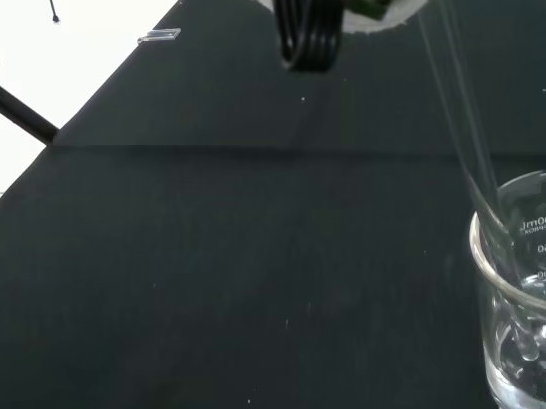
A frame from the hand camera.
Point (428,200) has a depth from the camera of 377 millimetres.
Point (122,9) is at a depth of 2712 millimetres.
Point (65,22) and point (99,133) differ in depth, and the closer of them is point (99,133).
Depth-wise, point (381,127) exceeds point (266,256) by 62 millimetres.
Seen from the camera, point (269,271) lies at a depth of 370 millimetres.
